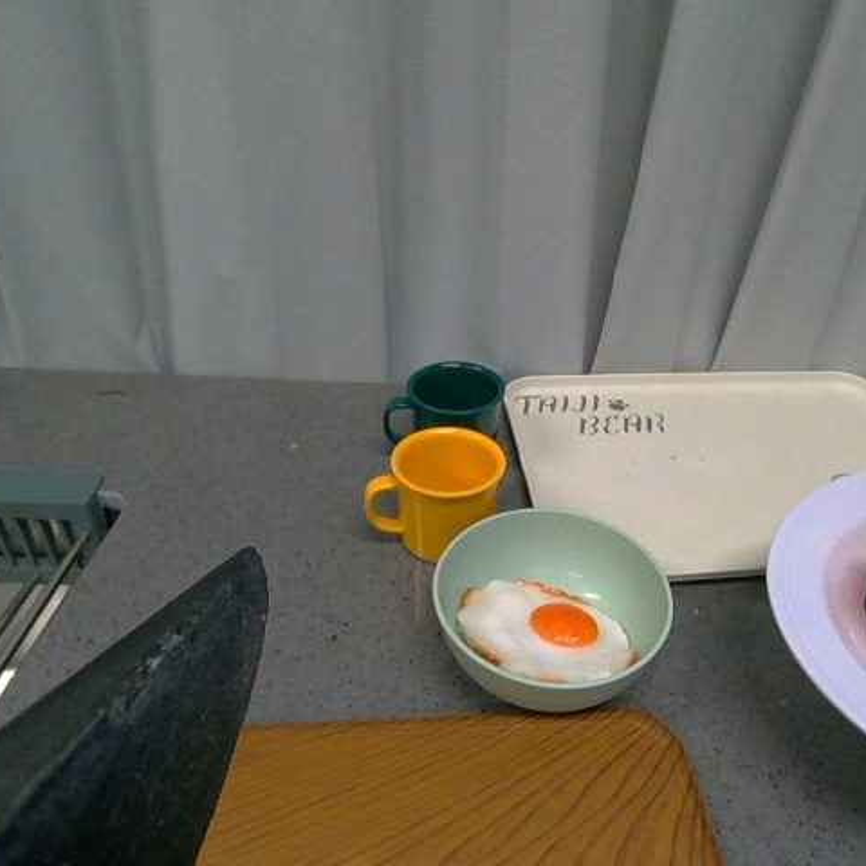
The plate at column 819, row 578 is at a depth of 0.378 m.
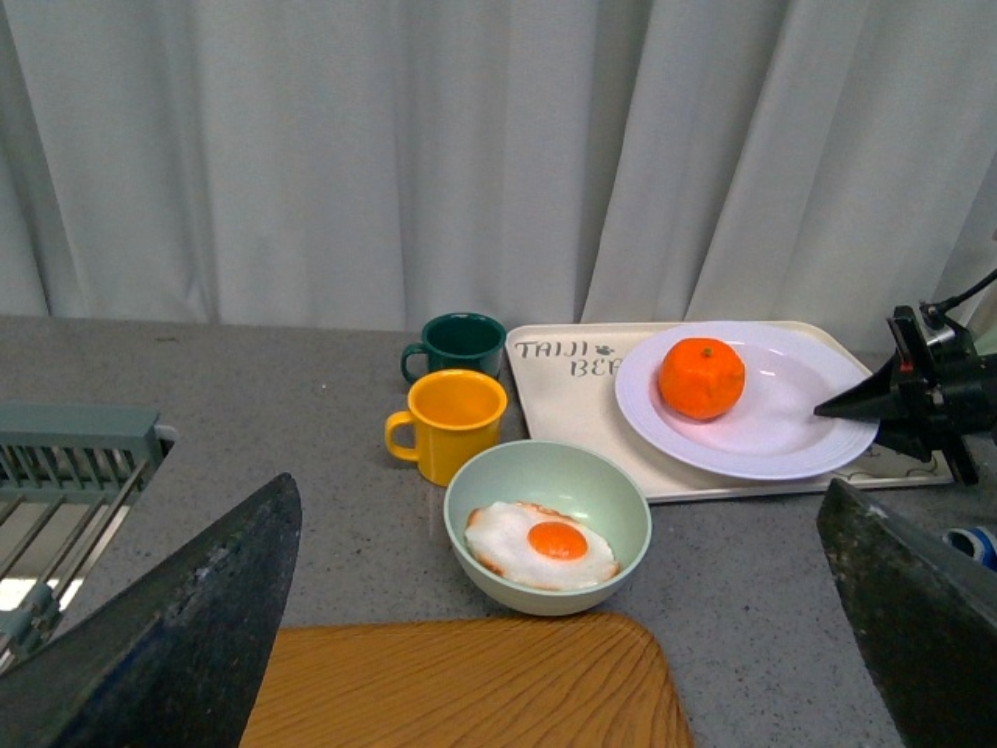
The green bowl at column 600, row 483 is at a depth of 0.445 m.
